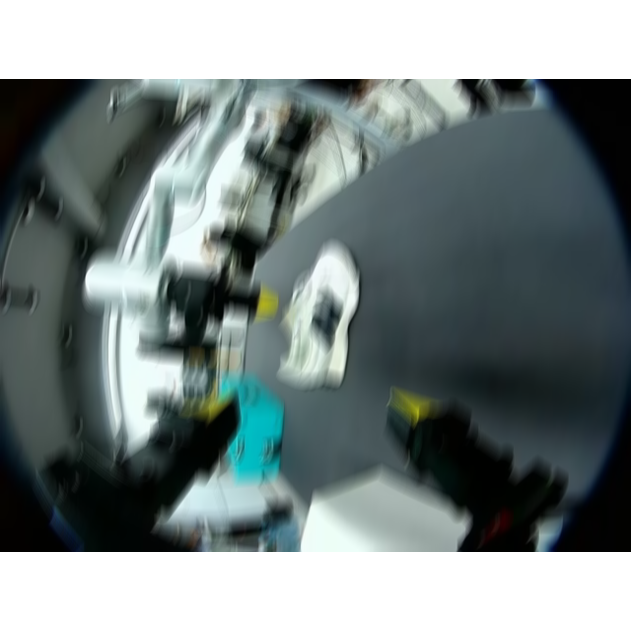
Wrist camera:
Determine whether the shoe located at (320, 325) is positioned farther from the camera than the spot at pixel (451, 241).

Yep.

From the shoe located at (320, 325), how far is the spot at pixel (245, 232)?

2445 mm.

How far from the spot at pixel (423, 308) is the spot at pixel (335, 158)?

2836 mm.

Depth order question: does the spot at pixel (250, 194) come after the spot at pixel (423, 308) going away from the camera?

Yep.

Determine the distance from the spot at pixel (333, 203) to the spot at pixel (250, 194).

3111 mm.

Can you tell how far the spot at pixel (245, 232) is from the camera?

2366 mm.

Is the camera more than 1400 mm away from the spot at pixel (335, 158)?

Yep.

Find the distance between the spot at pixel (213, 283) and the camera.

300 mm.

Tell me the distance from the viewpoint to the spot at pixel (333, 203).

542 mm.

